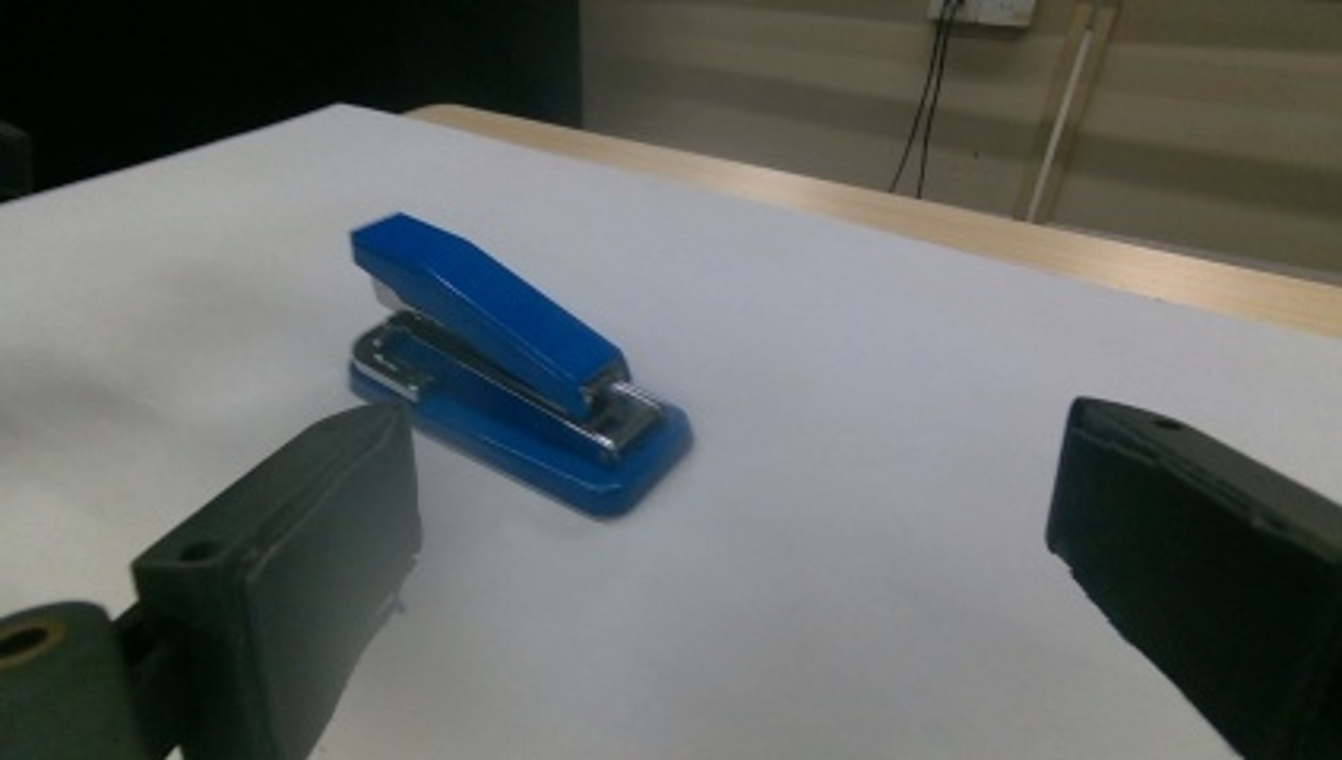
Width of the blue stapler please.
~2.3 inches

